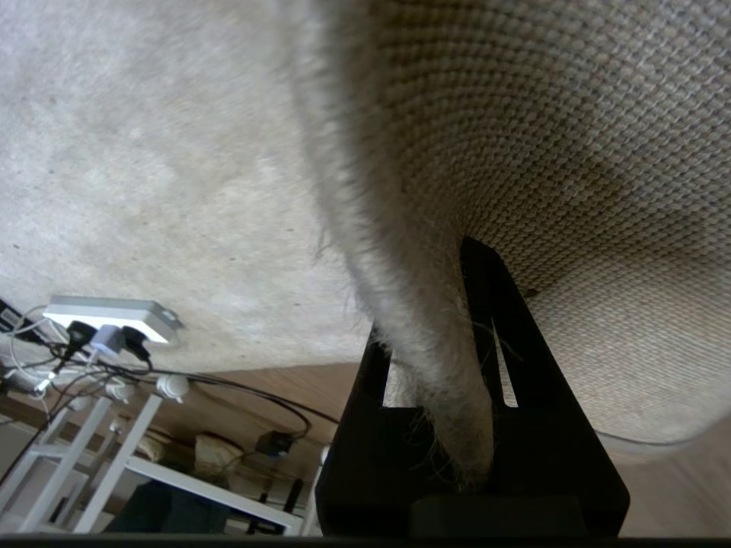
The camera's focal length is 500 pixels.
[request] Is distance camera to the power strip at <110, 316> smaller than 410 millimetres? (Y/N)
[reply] N.
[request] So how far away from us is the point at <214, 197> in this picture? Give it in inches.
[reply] 16.9 inches.
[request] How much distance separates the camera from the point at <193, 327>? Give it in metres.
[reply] 0.700 metres.
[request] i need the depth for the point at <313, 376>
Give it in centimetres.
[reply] 75.3 centimetres.
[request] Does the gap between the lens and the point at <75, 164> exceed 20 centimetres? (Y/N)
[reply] Y.
